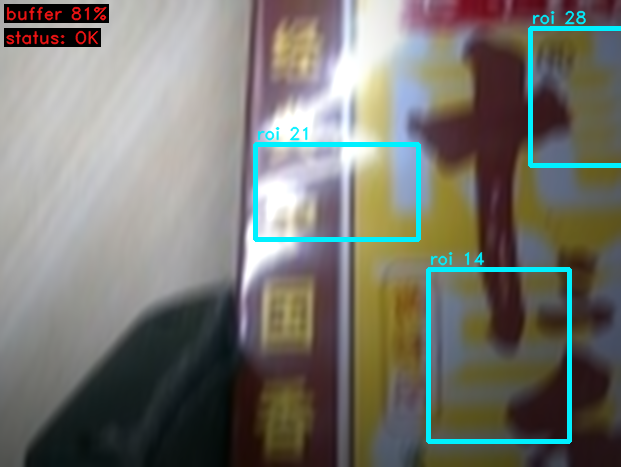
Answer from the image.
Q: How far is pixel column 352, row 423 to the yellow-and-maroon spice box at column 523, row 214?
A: Around 0.025m.
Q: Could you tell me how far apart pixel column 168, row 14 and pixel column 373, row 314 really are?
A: 0.078m
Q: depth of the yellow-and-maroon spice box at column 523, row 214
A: Its depth is about 0.083m.
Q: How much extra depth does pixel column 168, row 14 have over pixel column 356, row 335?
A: Just about 0.062m.
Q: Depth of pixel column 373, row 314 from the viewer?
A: About 0.082m.
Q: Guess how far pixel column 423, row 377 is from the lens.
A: 0.078m from the camera.
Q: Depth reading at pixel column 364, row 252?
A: I'd estimate 0.085m.
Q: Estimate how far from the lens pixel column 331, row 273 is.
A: Somewhere near 0.084m.
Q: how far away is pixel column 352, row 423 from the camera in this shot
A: It's 0.078m away.
